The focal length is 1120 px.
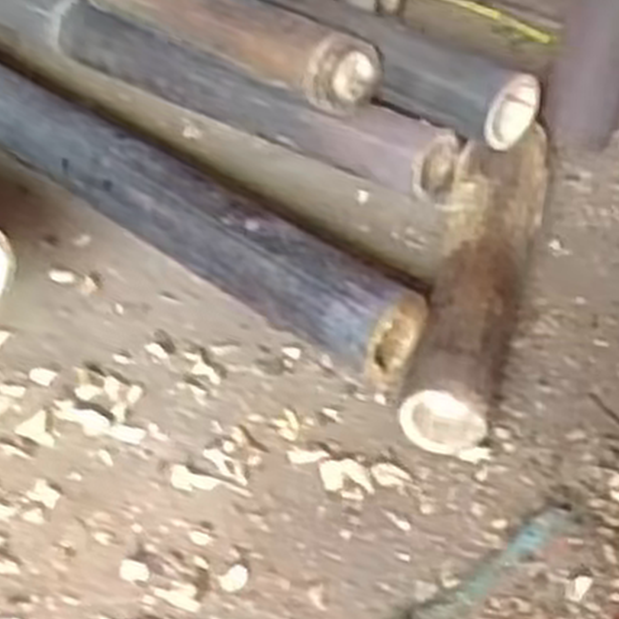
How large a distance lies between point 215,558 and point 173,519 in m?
0.04

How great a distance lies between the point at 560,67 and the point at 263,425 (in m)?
0.43

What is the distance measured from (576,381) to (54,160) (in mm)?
452

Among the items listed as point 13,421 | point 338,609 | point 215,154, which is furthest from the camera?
point 215,154

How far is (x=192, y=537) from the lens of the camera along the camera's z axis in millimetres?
694

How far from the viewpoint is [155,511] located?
2.328 feet

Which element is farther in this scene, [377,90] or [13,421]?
[377,90]

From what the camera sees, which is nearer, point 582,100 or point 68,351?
point 68,351

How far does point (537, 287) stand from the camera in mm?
853

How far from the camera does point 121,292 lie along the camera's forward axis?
869 mm

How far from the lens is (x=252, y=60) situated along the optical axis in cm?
95.5

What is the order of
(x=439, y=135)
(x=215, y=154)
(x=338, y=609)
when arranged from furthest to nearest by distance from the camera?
(x=215, y=154) > (x=439, y=135) > (x=338, y=609)

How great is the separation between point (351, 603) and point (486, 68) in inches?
17.93

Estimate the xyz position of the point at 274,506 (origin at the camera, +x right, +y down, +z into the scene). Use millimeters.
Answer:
(-21, 121, 710)

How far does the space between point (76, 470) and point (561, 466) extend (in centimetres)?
31.1

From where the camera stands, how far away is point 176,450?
746 millimetres

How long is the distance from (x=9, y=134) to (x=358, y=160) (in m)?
0.29

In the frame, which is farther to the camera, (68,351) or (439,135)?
(439,135)

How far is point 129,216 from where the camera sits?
0.87 meters

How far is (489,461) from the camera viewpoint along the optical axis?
0.73 metres

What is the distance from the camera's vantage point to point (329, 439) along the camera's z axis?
0.75 meters

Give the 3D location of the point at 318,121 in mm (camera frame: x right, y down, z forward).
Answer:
(7, -160, 945)

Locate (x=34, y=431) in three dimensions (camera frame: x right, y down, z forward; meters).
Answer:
(-0.180, 0.079, 0.760)
